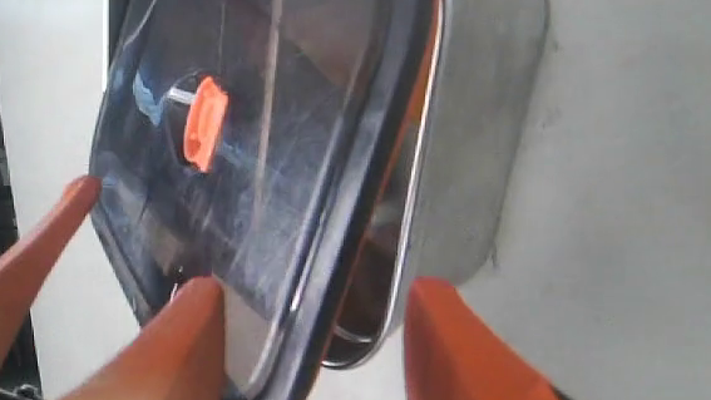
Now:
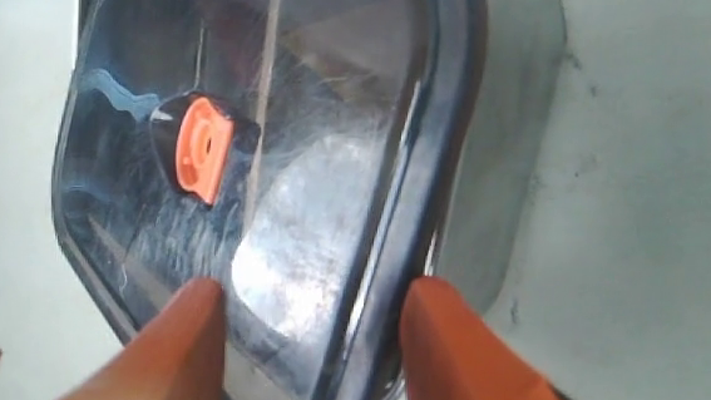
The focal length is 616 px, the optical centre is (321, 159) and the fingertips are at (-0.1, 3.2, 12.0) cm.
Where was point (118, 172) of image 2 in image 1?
[139, 149]
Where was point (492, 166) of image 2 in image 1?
[471, 139]
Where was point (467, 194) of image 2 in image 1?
[441, 167]
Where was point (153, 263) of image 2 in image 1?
[158, 227]
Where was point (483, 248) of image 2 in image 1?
[467, 210]
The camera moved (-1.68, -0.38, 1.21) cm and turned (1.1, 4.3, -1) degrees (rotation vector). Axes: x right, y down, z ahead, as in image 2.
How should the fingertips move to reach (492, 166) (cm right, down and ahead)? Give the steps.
In image 1: (471, 139)
Lens distortion: small
Corrected for the turn = (471, 139) rotated by (-1.1, -4.3, 1) degrees = (423, 153)
Disparity in x = 423 - 492 = -69 px
Pixels from centre = 423 - 321 = 102 px
Depth = (focal length × move right - pixels from centre × move ahead) / disparity = (616 × (-1.68) - 102 × 1.21) / (-69) = (-1034.88 - 123.42) / (-69) = -1158.3 / (-69) = 16.8 cm
Right of the camera = (x - centre x) × depth / focal length = (492 - 321) × 16.8 / 616 = 4.7 cm
Down from the camera = (y - centre y) × depth / focal length = (166 - 159) × 16.8 / 616 = 0.2 cm
Offset = (right, down, depth) - fingertips = (4.7, 0.2, 16.8) - (-0.1, 3.2, 12.0) = (4.8, -3.0, 4.8) cm
Between the fingers? no
